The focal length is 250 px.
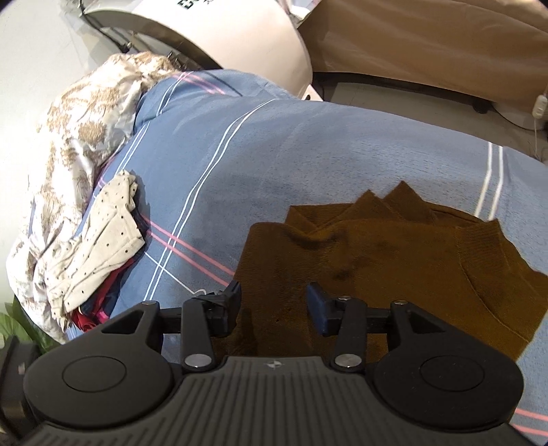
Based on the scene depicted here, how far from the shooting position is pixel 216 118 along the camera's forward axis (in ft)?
1.16

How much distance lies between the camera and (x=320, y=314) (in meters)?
0.09

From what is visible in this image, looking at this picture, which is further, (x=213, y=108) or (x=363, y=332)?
(x=213, y=108)

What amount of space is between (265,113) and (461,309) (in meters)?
0.30

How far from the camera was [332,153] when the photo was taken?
0.759 ft

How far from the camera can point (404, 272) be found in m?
0.15

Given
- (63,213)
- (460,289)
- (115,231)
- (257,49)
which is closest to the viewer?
(460,289)

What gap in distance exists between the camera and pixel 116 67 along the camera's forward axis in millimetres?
432

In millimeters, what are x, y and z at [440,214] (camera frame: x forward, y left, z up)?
(153, -121, 4)

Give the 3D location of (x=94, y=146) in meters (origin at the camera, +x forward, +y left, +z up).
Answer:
(0.451, 0.415, 0.169)

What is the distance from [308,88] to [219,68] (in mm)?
403

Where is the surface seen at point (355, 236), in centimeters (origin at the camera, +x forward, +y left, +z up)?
(16.9, -5.7, -1.1)

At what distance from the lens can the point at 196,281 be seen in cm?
26.7

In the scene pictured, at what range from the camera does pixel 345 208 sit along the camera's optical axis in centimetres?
19.5

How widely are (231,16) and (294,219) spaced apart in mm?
652

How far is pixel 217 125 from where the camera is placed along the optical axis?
1.135 ft

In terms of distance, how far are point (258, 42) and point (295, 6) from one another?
23.0 centimetres

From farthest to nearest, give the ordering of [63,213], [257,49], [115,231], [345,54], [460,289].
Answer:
[345,54] → [257,49] → [63,213] → [115,231] → [460,289]

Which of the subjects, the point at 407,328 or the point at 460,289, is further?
the point at 460,289

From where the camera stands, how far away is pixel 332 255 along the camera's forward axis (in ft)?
0.58

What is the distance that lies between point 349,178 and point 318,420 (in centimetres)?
19.9

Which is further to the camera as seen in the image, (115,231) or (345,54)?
(345,54)

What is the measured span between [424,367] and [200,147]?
36.4cm
